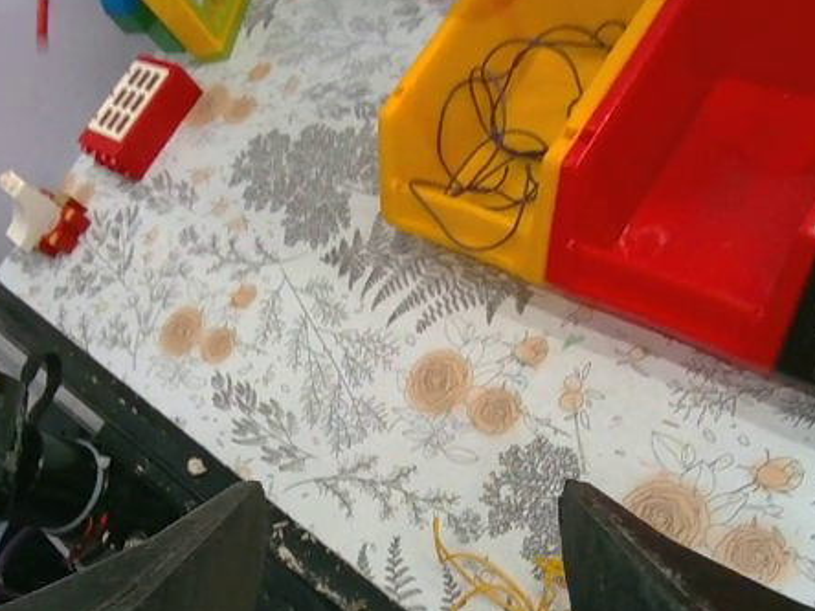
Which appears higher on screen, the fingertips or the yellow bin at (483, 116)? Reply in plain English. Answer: In the photo, the yellow bin at (483, 116) appears higher than the fingertips.
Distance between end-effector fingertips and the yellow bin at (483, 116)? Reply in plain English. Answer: About 14.5 in from the yellow bin.
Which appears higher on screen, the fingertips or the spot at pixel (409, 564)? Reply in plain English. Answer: In the frame, the fingertips appear higher than the spot at pixel (409, 564).
